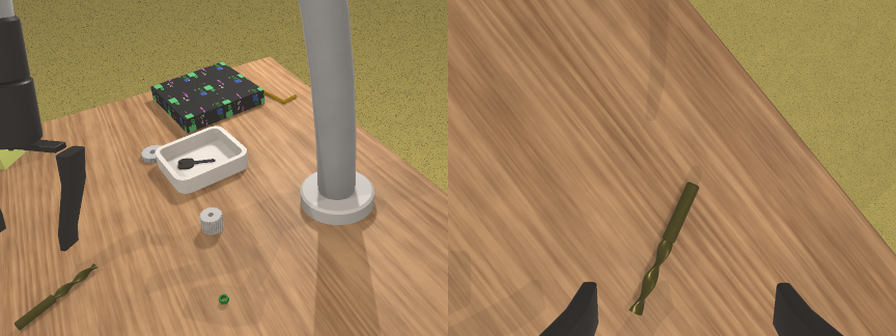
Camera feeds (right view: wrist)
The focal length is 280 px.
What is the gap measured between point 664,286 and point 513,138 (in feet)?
0.532

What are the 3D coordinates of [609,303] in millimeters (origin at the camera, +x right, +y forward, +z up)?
(-47, 214, -102)

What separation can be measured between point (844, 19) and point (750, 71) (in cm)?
35.8

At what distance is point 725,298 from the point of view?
21.7cm

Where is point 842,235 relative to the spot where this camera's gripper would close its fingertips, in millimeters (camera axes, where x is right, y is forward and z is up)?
(126, 85, 13)

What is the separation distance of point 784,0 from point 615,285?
40.63 inches

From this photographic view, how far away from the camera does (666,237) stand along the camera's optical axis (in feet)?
0.683

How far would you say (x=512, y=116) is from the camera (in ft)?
0.721

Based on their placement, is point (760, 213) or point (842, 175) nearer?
point (760, 213)

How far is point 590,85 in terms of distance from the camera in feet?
0.732

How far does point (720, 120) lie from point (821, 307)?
16.4cm

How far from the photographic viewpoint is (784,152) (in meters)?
0.225

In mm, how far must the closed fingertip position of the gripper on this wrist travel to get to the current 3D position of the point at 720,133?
131

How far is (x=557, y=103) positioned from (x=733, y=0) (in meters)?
0.899

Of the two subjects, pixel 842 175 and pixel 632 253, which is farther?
pixel 842 175

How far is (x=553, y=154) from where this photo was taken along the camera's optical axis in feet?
0.719

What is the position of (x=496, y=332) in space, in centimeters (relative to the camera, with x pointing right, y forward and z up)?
(-13.0, 21.0, -12.2)

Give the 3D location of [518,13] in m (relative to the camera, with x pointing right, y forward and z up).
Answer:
(-0.121, 0.225, 0.122)

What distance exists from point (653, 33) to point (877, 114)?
0.960 meters

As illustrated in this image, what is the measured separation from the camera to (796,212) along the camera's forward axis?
8.74 inches

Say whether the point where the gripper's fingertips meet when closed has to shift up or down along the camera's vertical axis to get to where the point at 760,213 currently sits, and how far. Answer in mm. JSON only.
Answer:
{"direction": "up", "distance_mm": 30}

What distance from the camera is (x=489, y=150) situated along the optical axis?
0.218m

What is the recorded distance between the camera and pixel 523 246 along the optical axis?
0.704 ft

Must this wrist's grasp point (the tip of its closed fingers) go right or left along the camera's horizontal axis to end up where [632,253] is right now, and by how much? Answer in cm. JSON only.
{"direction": "left", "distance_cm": 3.8}
